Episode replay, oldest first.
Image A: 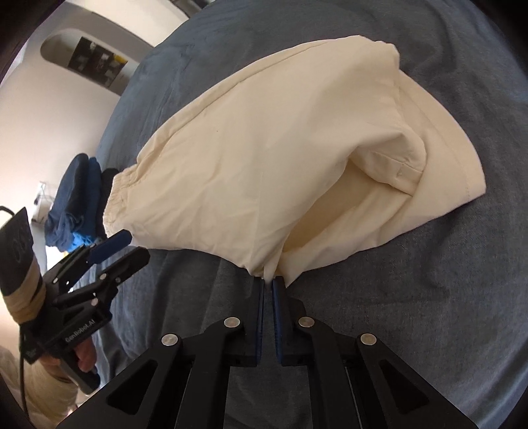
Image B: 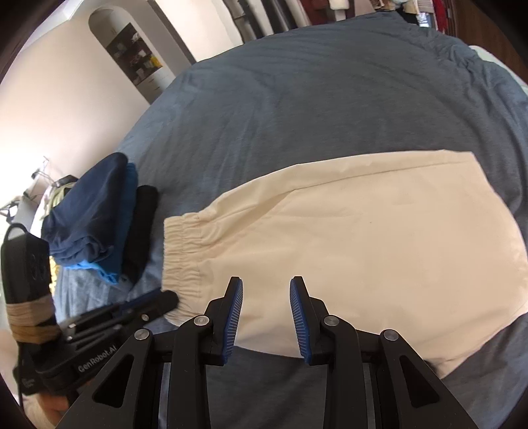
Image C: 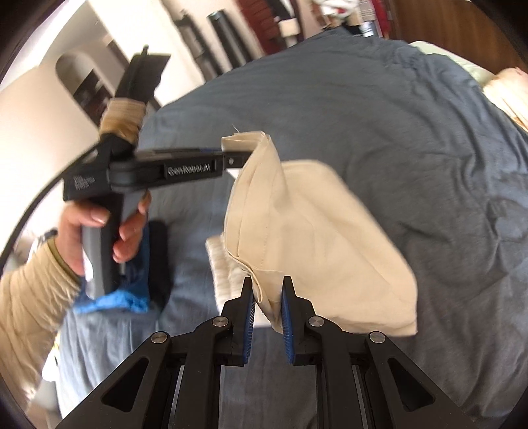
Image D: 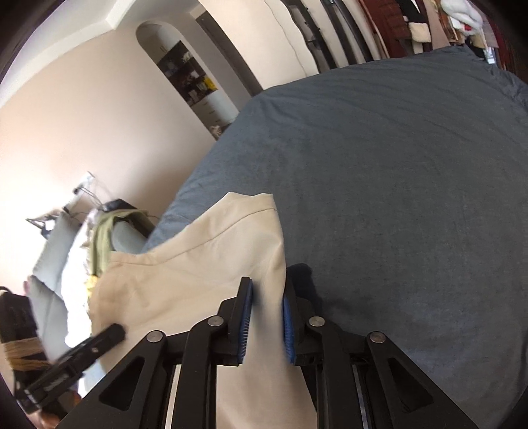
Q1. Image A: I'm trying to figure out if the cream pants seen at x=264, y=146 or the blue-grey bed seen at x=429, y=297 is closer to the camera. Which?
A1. blue-grey bed

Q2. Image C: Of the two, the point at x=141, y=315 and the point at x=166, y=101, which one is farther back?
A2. point at x=166, y=101

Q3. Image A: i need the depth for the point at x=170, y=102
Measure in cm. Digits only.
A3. 28.7

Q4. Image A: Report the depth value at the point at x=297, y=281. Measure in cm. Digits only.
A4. 12.3

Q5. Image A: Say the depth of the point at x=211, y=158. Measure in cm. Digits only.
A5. 17.1

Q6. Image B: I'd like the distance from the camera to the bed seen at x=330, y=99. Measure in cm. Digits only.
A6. 29.4

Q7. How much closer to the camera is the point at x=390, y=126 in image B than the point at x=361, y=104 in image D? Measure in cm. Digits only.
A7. 24.4

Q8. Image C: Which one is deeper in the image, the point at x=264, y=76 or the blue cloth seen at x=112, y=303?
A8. point at x=264, y=76

